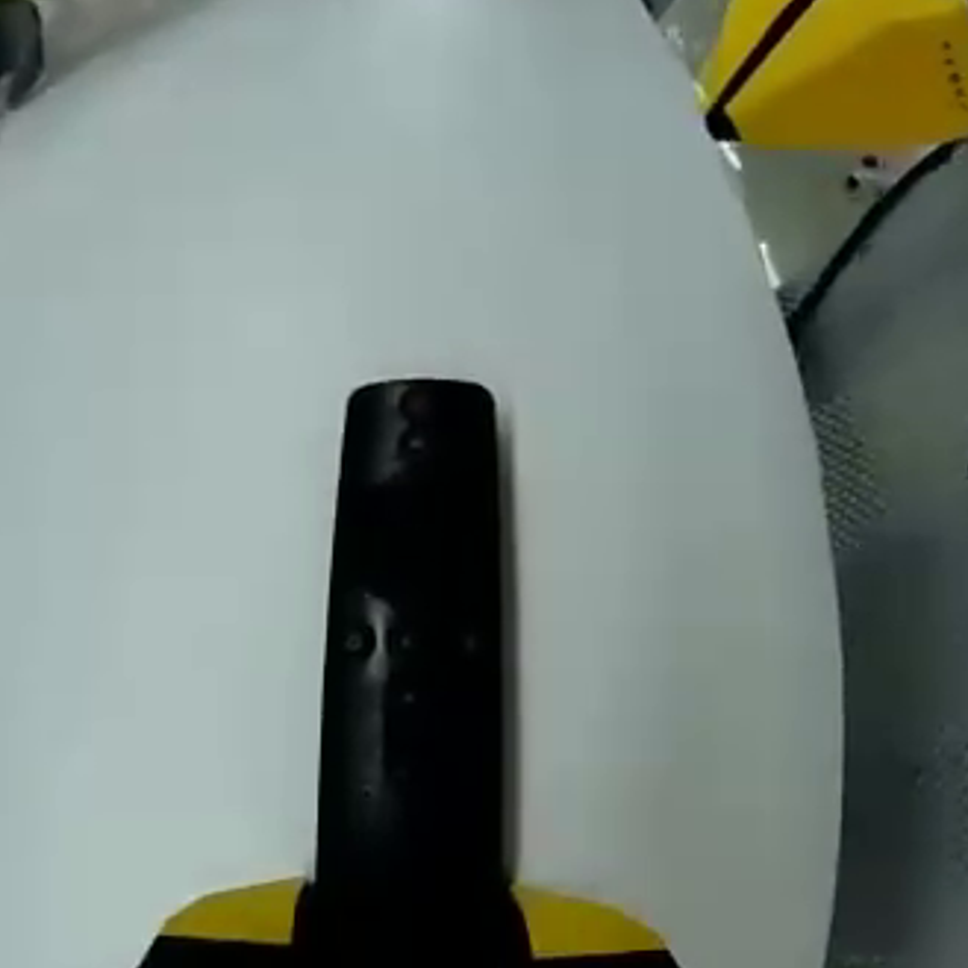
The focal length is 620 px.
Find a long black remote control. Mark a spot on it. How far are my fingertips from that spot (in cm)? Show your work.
Where the fingertips would meet: pixel (408, 814), depth ≈ 12.4 cm
Long black remote control: pixel (404, 910), depth ≈ 9.9 cm
Forward = object depth − fingertip depth = 9.9 − 12.4 = -2.5 cm
Right of the fingertips ≈ 0.0 cm
Down from the fingertips ≈ 0.9 cm
Distance = √(forward² + right² + down²) = √((-2.5)² + 0.0² + 0.9²) = 2.7 cm
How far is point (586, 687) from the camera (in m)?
0.14
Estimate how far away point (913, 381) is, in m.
0.13
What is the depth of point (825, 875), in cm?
11.6
